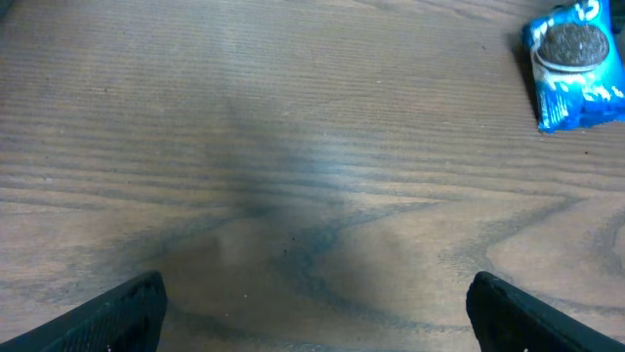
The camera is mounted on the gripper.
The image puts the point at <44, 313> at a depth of 15 centimeters.
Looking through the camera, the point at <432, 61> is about 26 centimeters away.
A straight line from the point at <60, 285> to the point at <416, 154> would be 22 centimeters long.
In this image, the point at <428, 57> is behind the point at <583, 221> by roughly 4 centimeters.
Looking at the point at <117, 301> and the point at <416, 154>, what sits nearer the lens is the point at <117, 301>.
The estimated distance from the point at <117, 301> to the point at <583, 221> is 28 centimeters.
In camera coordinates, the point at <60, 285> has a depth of 15 centimeters.
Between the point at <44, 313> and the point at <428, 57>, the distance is 30 centimeters.
